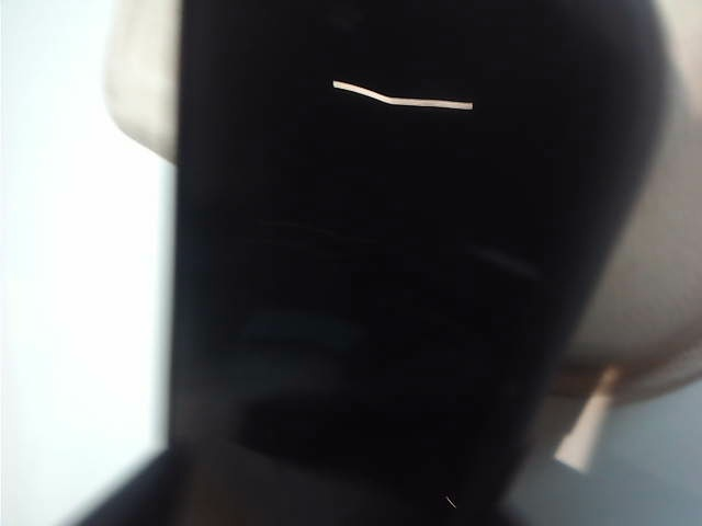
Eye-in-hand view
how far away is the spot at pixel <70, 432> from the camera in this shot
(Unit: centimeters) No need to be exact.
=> It's about 24 cm away.
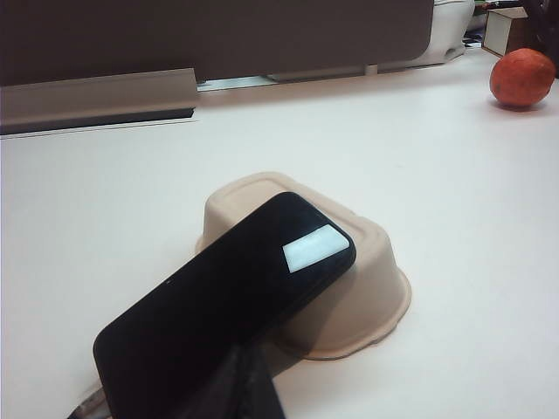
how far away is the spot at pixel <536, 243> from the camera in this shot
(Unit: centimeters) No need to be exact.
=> It's about 33 cm away.
